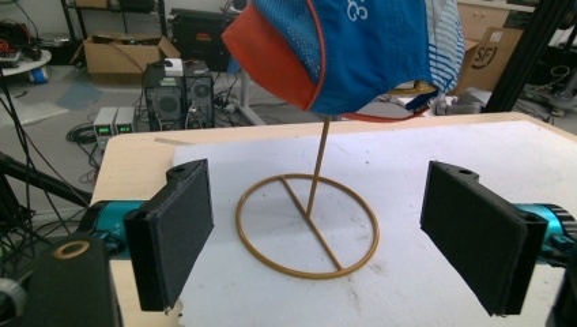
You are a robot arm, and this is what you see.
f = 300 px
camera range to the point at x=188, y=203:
8.1 centimetres.
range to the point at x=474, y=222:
7.7 centimetres.
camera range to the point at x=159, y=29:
276.6 centimetres.
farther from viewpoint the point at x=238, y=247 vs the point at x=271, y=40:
The point at x=238, y=247.
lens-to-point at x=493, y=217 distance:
7.0 centimetres.
